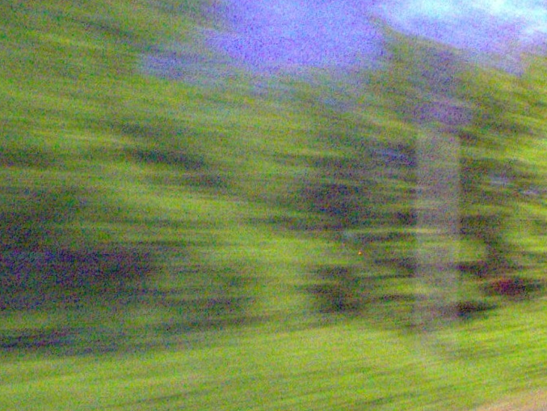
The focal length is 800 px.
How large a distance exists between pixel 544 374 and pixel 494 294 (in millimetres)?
1577

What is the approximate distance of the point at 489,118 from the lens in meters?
7.81

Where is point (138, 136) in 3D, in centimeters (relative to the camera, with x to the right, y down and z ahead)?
(-92, -45, 546)

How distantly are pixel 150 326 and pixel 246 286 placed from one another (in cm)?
126

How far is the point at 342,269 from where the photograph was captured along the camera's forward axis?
26.3 ft

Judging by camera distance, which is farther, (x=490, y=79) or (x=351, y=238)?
(x=351, y=238)

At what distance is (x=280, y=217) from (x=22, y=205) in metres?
3.13

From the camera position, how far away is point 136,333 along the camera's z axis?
552cm

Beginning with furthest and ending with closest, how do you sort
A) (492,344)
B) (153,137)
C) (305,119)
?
(492,344) → (305,119) → (153,137)

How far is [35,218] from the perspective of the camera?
469cm

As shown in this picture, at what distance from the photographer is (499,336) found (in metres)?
7.93

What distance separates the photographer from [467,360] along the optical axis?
24.1ft

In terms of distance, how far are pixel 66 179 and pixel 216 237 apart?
196 cm

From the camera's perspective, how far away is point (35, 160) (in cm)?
471

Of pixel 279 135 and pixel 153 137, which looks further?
pixel 279 135

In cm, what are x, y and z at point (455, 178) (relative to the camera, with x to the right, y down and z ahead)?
(185, -26, 829)

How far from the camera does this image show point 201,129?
552 centimetres

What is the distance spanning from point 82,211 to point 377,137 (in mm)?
3441

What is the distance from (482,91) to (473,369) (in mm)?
2490

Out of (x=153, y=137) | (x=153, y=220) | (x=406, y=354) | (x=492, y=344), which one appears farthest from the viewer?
(x=492, y=344)

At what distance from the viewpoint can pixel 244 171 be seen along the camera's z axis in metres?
5.73

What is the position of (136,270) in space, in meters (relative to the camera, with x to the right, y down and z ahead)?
(-1.05, 0.48, 6.08)

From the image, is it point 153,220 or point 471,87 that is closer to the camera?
point 153,220
